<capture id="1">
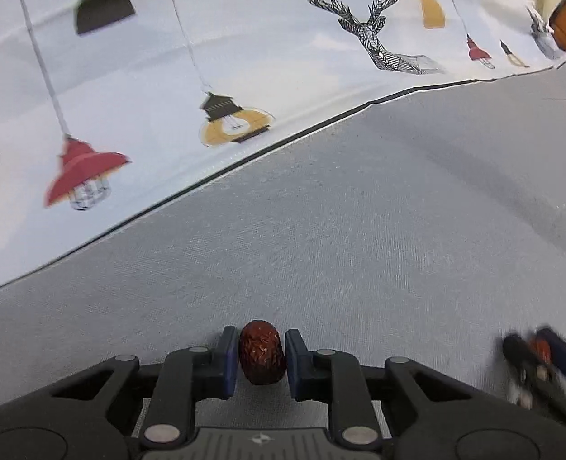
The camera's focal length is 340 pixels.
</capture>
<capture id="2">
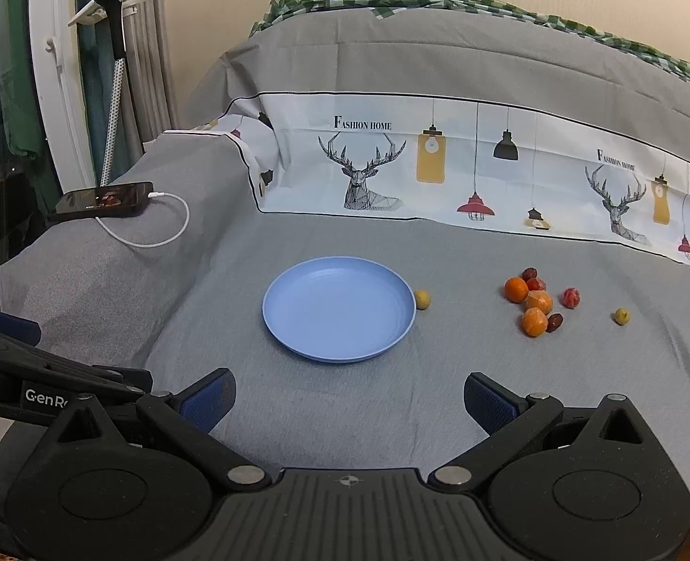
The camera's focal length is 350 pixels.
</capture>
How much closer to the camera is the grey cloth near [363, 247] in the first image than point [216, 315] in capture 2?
26.4 cm
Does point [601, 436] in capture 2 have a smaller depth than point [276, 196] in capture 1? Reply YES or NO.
YES
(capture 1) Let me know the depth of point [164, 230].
roughly 21.9 cm
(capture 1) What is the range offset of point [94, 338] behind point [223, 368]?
roughly 7.1 cm
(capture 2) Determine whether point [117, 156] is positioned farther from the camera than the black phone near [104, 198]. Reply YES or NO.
YES
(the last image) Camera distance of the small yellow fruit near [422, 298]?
roughly 47.7 cm
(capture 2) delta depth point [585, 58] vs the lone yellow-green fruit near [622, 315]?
roughly 12.4 cm
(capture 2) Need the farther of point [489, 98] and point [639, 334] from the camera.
point [489, 98]
